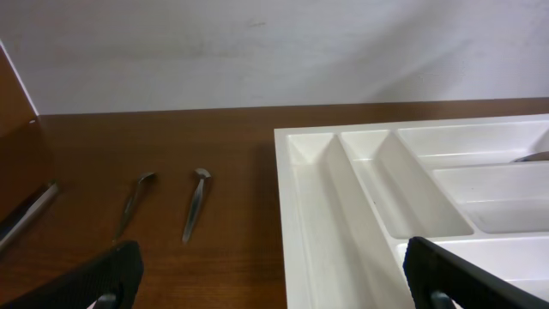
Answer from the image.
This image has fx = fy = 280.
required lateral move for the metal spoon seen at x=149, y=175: Left.
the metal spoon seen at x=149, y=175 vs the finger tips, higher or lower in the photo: Higher.
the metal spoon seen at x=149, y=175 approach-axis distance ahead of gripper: 29 cm.
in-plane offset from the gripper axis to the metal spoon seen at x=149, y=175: 19 cm to the left, 14 cm down.
